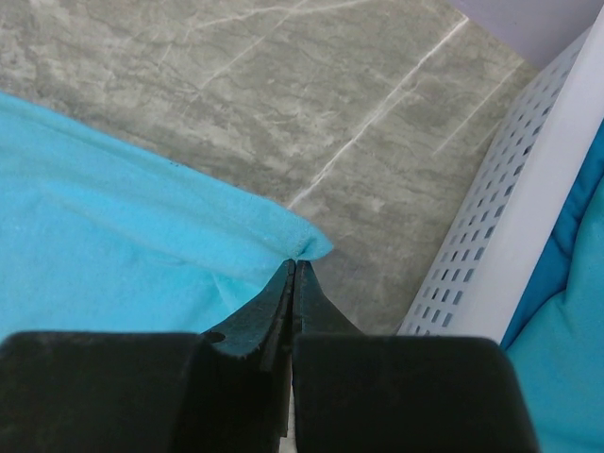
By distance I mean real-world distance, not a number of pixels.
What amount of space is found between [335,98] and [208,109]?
7.0 cm

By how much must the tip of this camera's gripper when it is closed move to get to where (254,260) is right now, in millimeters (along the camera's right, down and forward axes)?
(-20, -2, 22)

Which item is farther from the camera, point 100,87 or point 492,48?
point 492,48

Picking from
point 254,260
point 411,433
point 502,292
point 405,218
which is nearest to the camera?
point 411,433

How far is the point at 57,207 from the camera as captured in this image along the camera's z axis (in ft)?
0.576

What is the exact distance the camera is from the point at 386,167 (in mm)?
215

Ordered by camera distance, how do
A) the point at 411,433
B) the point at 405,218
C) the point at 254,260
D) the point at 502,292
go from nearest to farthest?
the point at 411,433, the point at 502,292, the point at 254,260, the point at 405,218

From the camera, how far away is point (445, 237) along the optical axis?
0.219 metres

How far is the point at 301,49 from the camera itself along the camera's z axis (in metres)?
0.205

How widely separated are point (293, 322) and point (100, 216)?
133 millimetres

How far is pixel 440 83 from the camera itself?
22.3cm

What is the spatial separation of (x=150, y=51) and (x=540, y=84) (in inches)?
7.74

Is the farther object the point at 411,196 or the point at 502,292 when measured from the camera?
the point at 411,196

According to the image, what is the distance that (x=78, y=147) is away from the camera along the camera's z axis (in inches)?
6.81

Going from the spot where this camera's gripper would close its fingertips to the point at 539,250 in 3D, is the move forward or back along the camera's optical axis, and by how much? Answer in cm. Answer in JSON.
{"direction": "back", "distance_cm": 3.7}

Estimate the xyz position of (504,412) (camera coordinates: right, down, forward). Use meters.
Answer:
(0.016, 0.015, 0.030)

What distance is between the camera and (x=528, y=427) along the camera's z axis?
0.029m

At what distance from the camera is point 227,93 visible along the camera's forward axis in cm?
19.6

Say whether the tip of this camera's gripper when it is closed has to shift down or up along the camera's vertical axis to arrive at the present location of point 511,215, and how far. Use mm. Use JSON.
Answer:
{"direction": "up", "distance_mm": 21}

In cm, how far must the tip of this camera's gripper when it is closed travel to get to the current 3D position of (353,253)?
6.9

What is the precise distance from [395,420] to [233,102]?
19.1 cm

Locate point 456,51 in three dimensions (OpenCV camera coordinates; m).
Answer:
(0.090, -0.106, 0.225)

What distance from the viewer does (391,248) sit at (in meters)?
0.216

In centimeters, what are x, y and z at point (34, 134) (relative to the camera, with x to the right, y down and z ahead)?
(-12.8, -4.2, 17.1)

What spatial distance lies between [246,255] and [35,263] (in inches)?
3.98

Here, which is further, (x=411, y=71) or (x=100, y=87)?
(x=411, y=71)

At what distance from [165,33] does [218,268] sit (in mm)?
123
